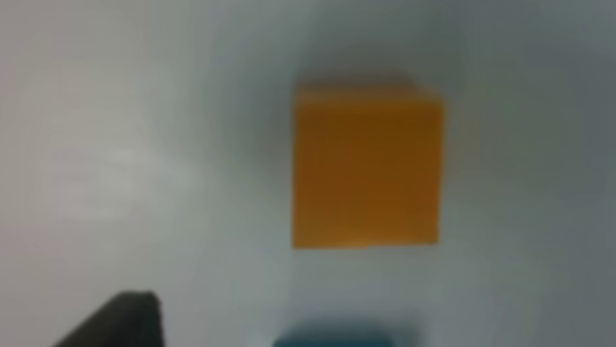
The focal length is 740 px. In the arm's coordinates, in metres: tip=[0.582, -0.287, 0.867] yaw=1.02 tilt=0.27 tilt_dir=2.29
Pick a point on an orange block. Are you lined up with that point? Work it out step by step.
Orange block: at (366, 143)
Spot straight below the gripper: (358, 210)
Error right in the picture ≈ 0.002 m
Error up in the picture ≈ 0.018 m
Picture right, in the arm's axes = (cos(yaw), sin(yaw)) = (cos(1.02), sin(1.02)) = (0.523, 0.852)
Picture up, in the arm's axes = (-sin(yaw), cos(yaw)) = (-0.852, 0.523)
Move = error right · picture right + error up · picture up = 0.002 · (0.523, 0.852) + 0.018 · (-0.852, 0.523) = (-0.014, 0.011) m
New position = tip + move = (0.582, -0.287) + (-0.014, 0.011) = (0.568, -0.276) m
Length of the move = √((-0.014)² + 0.011²) = 0.018 m
Lined up (within 0.02 m)? 0.018 < 0.02, so yes
